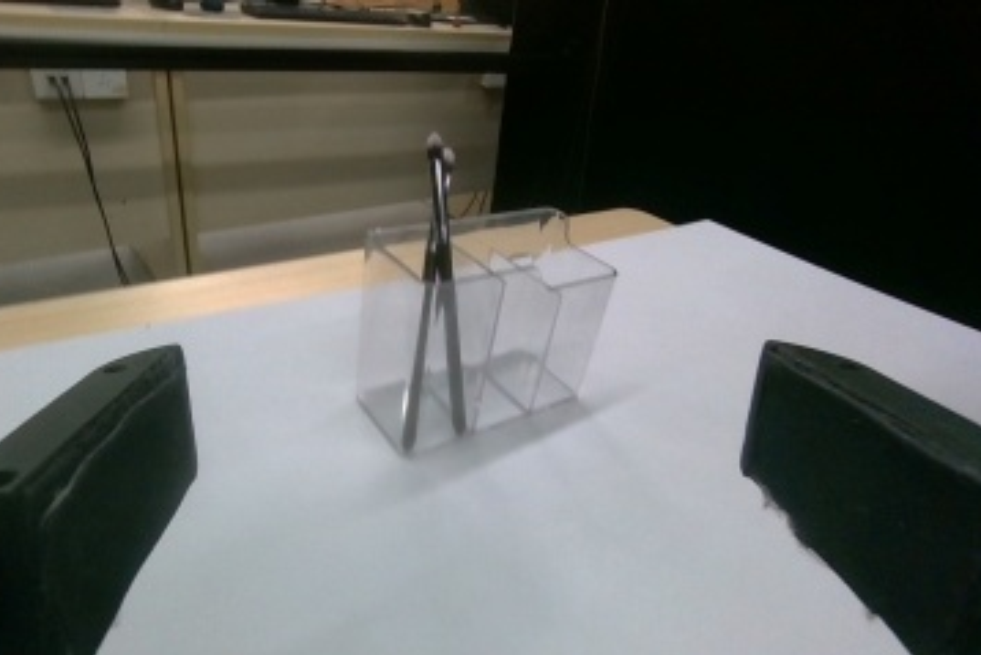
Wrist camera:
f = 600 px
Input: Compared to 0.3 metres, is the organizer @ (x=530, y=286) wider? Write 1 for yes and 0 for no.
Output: 0
